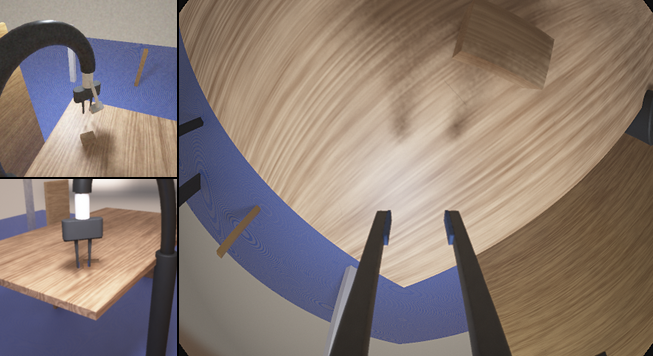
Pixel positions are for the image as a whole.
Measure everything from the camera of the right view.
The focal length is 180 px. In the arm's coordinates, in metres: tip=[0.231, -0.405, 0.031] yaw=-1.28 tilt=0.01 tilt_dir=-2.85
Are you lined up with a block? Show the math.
Block: at (503, 45)
Where the gripper would land: (417, 174)
Error right in the picture: about 0.048 m
Error up in the picture: about 0.094 m
Picture right, in the arm's axes = (cos(yaw), sin(yaw)) = (cos(-1.28), sin(-1.28)) = (0.287, -0.958)
Picture up, in the arm's axes = (-sin(yaw), cos(yaw)) = (0.958, 0.287)
Move = error right * picture right + error up * picture up = 0.048 * (0.287, -0.958) + 0.094 * (0.958, 0.287) = (0.104, -0.019) m
Goal = tip + move = (0.231, -0.405) + (0.104, -0.019) = (0.335, -0.424) m
Length of the move = sqrt(0.104^2 + (-0.019)^2) = 0.106 m
Lined up (within 0.02 m)? 0.106 >= 0.02, so no
